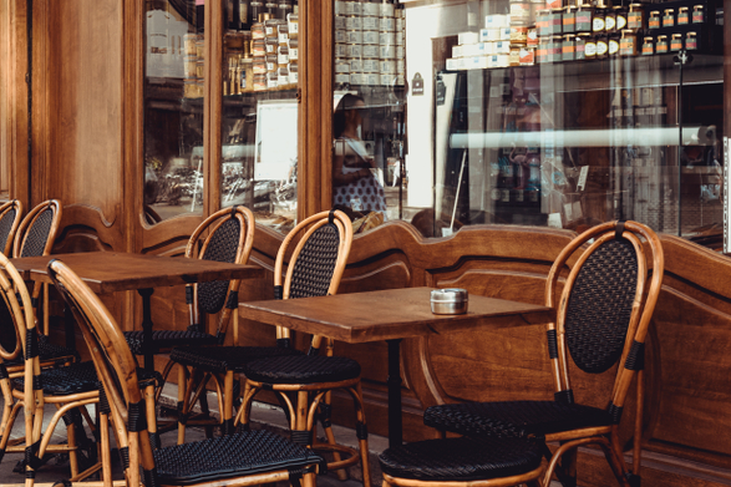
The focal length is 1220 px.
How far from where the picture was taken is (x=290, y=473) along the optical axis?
9.00 feet

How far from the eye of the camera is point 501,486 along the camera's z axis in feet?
8.71

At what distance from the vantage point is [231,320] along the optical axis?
4629 millimetres

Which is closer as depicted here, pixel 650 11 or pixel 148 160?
pixel 650 11

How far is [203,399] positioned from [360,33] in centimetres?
166

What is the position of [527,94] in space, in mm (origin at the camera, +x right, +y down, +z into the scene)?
(582, -537, 4408)

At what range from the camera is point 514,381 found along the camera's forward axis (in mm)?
4261

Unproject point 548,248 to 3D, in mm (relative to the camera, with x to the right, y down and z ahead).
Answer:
(618, 17, 4124)

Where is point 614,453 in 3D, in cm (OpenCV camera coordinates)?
(66, 56, 323)

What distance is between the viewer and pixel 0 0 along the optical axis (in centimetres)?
727

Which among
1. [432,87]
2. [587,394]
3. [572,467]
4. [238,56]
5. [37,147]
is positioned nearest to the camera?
[572,467]

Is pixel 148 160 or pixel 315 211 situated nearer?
pixel 315 211

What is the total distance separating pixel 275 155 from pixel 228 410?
65.0 inches

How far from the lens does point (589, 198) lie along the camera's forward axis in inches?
161

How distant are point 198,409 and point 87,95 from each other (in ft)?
6.99

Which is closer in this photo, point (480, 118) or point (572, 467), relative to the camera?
point (572, 467)

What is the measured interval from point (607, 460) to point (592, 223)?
86cm

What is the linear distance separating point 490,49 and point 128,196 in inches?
103

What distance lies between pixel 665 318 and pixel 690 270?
17 centimetres

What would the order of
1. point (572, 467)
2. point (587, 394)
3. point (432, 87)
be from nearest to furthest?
point (572, 467) < point (587, 394) < point (432, 87)

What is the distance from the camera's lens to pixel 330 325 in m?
2.86

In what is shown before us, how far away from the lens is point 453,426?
3.12 m

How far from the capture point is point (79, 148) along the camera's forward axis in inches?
276
